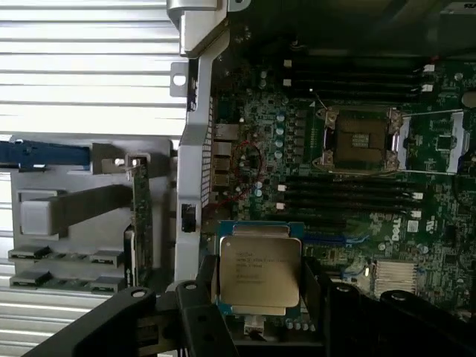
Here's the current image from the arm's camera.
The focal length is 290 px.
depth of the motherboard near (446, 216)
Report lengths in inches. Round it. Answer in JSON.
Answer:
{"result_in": 13}
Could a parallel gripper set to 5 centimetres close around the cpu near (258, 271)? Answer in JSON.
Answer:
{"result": true}
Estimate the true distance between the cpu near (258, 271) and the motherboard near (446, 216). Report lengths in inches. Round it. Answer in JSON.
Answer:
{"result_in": 12}
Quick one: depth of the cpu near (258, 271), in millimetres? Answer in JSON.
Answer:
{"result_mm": 137}
